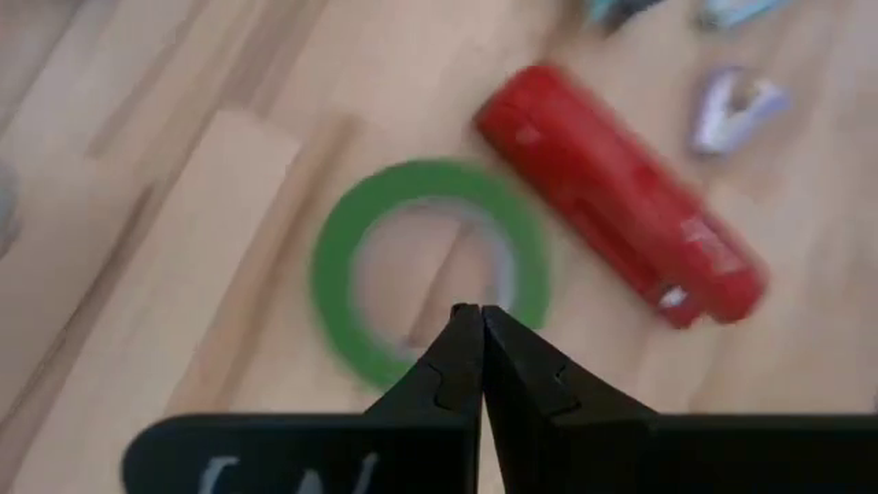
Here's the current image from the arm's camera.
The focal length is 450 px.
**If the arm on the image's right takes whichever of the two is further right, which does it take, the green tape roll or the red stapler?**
The red stapler

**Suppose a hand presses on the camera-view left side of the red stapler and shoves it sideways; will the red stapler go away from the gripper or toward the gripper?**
Away from the gripper

